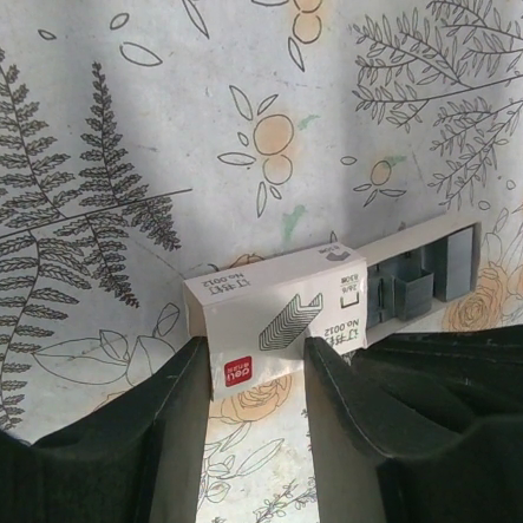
Can the hand, opened 2cm, get around the small white box seen at (283,300)? True or false?
Answer:
false
The small white box seen at (283,300) — depth?
Answer:
14.1cm
